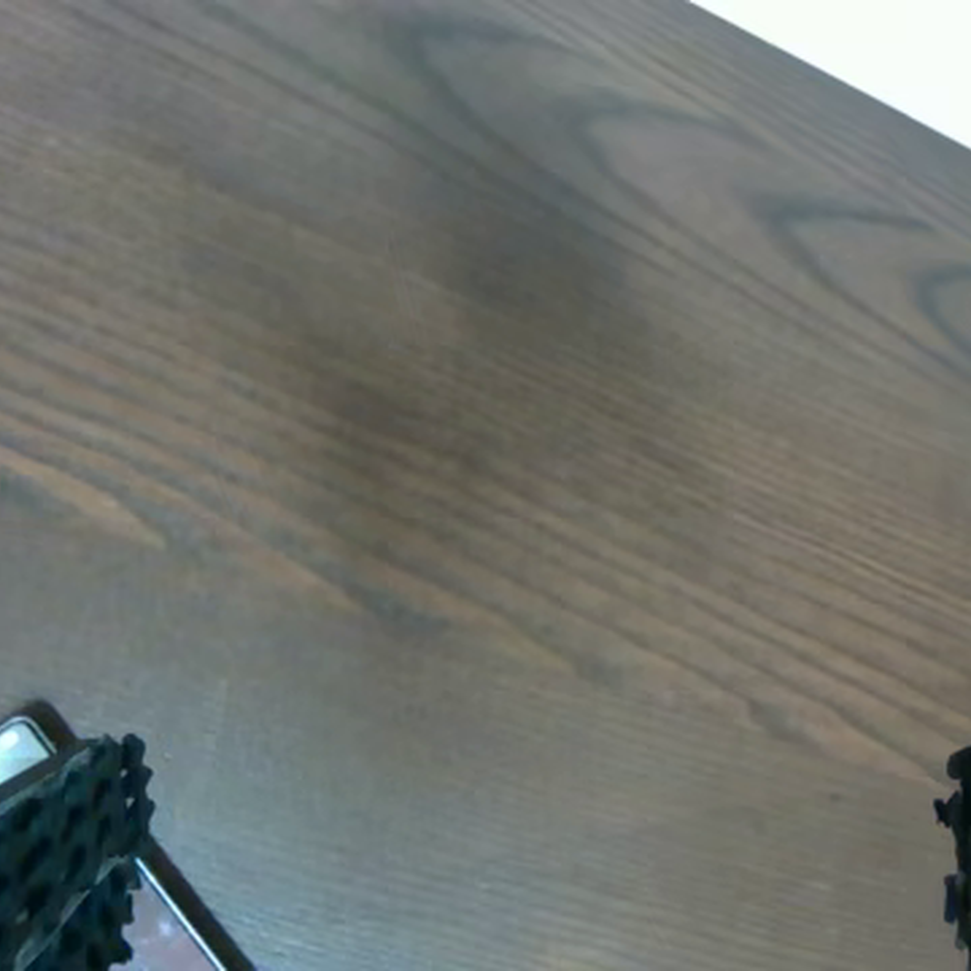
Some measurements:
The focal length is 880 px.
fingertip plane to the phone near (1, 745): 14.3 cm.
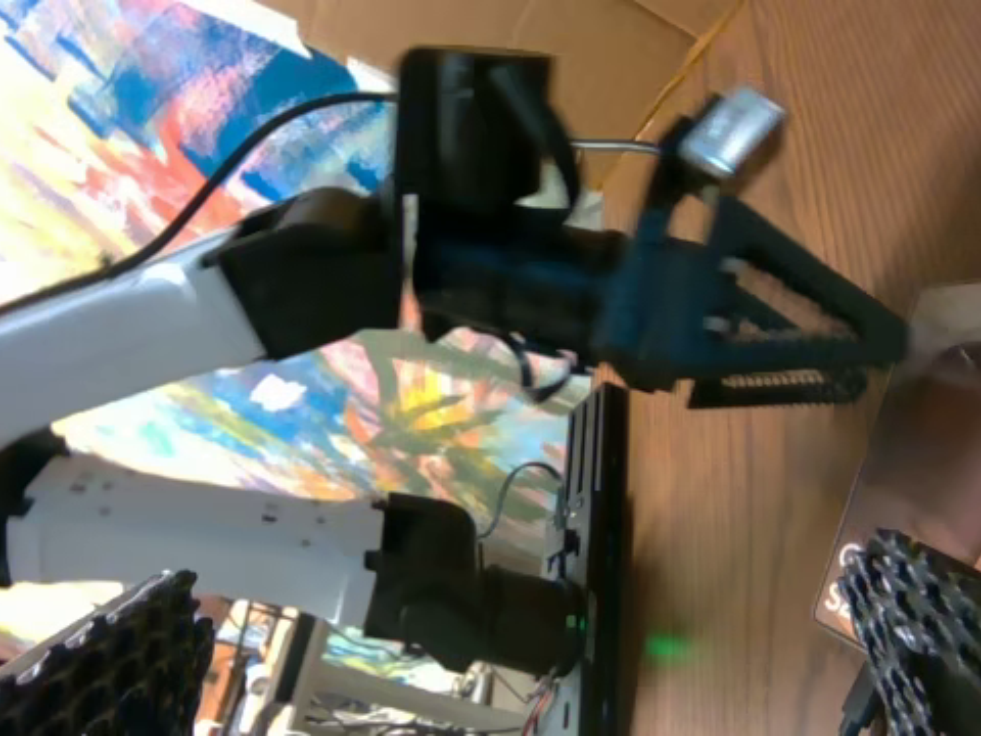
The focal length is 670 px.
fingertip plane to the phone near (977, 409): 16.1 cm.
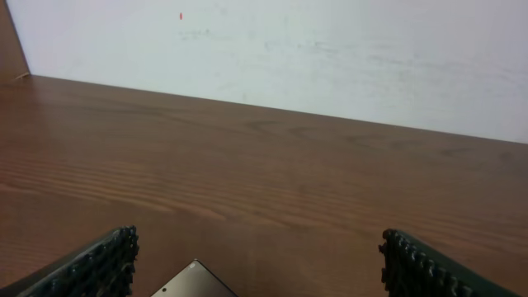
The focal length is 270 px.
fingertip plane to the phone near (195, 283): 9.5 cm.
